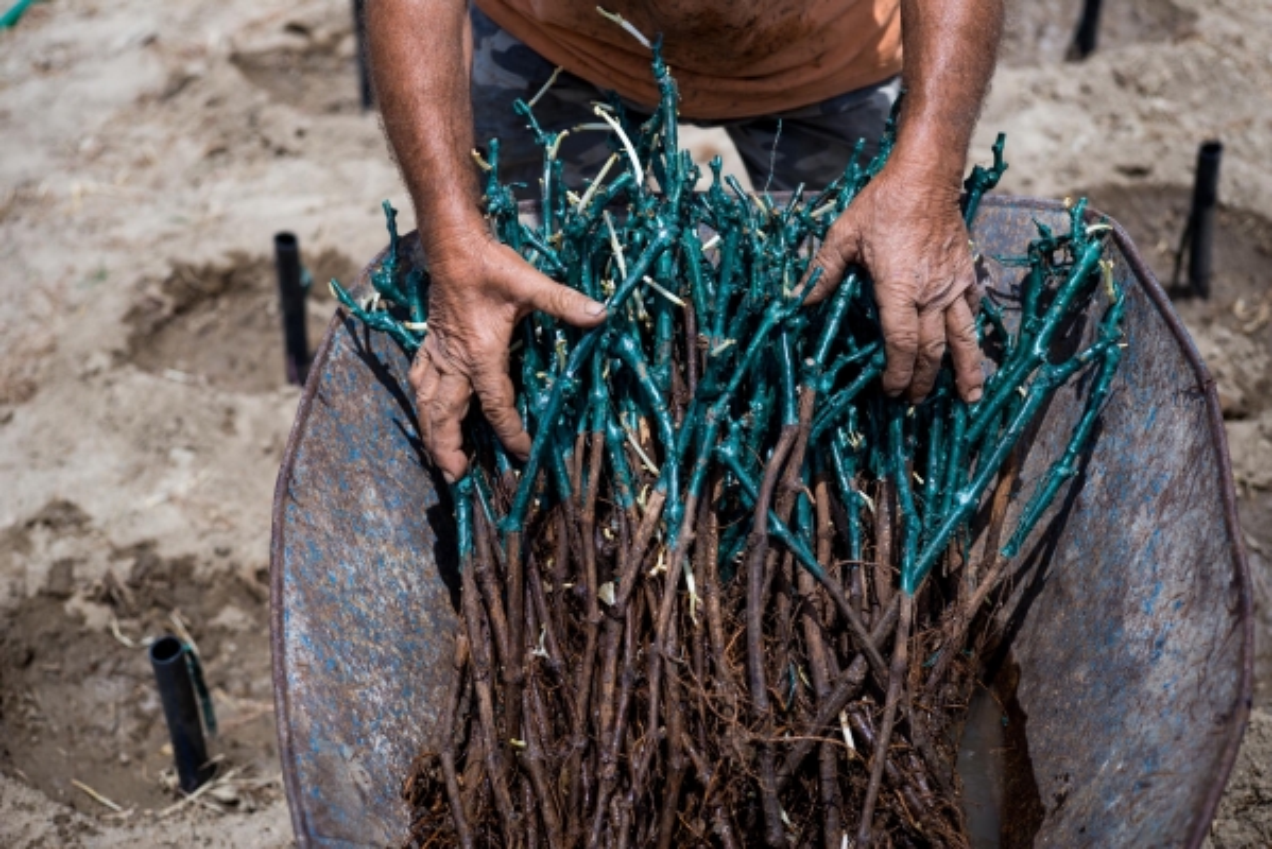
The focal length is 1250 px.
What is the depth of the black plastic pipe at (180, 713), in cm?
255.5
